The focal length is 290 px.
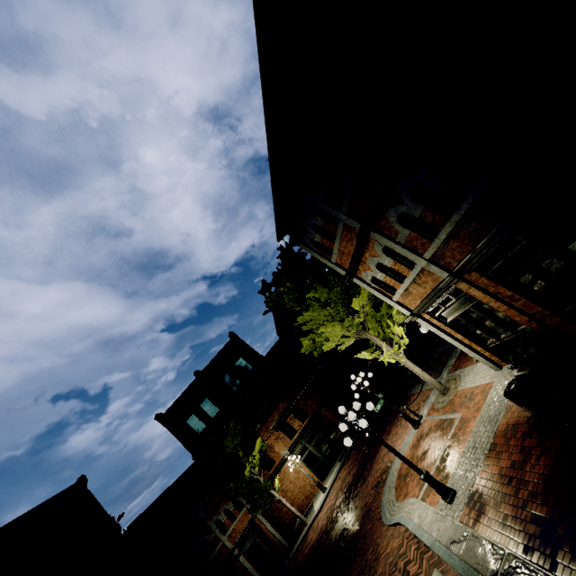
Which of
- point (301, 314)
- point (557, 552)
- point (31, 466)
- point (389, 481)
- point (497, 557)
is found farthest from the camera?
point (31, 466)

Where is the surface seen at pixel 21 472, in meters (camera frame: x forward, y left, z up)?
(71.81, 66.54, -46.12)

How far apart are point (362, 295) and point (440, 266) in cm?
528

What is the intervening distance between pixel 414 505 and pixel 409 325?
951 inches

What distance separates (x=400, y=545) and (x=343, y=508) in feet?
28.7

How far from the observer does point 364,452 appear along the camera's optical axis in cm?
1967

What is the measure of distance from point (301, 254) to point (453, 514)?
11925 mm

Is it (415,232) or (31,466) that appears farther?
(31,466)

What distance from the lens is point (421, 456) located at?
11.2 metres

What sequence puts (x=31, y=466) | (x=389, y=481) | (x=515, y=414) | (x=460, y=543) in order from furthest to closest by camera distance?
(x=31, y=466)
(x=389, y=481)
(x=515, y=414)
(x=460, y=543)

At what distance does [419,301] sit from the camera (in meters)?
10.2

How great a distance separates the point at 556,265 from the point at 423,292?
359 cm

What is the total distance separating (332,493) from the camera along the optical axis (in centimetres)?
2062

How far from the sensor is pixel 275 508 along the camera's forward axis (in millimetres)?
24125

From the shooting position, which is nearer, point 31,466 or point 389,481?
point 389,481

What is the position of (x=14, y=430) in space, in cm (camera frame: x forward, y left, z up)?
(7538, 7149, -3733)

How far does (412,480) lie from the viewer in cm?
1072

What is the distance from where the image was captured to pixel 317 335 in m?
14.8

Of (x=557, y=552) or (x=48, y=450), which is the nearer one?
(x=557, y=552)

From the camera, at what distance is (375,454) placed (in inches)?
678

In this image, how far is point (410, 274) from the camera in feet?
30.3

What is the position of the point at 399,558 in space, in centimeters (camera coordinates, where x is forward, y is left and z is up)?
(862, -333, -810)

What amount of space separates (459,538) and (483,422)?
3.36 m
